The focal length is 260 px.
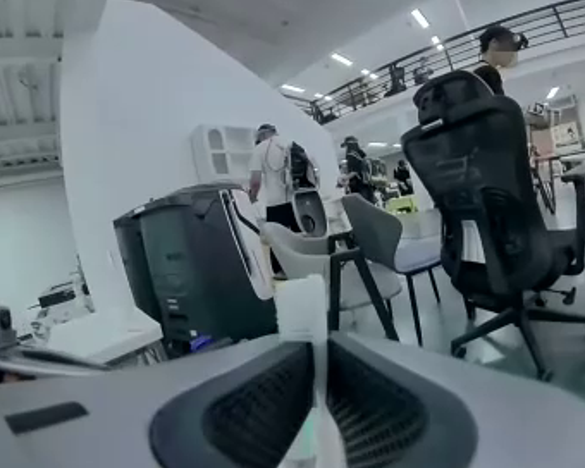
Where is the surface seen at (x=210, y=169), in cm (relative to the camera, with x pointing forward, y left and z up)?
(262.0, 86.1, 66.1)

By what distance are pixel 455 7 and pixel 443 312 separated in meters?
6.118

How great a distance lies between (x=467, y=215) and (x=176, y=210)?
1.363m

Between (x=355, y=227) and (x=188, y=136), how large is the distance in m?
2.246

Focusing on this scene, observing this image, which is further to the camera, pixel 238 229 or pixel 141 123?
pixel 141 123

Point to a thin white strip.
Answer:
[298, 314]

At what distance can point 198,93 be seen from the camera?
277.4 centimetres

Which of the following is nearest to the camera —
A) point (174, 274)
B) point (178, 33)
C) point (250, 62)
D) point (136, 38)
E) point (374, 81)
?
point (174, 274)

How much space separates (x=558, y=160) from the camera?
7.922 ft

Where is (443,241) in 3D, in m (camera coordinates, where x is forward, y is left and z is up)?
(1.008, -0.644, -0.043)

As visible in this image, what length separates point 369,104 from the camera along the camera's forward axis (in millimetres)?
5386

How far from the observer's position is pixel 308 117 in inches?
164.13

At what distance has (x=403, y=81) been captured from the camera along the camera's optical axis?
16.001ft

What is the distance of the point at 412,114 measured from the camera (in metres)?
4.761

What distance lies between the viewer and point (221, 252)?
1.489 m

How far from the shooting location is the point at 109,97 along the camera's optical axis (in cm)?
205.2

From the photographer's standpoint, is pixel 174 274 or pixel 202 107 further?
pixel 202 107

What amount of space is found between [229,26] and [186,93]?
427.5cm
